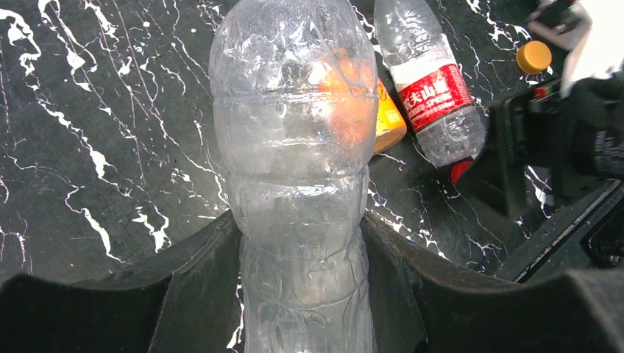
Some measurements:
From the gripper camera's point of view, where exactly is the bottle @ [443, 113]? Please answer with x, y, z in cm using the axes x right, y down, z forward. (13.6, -6.5, 31.3)
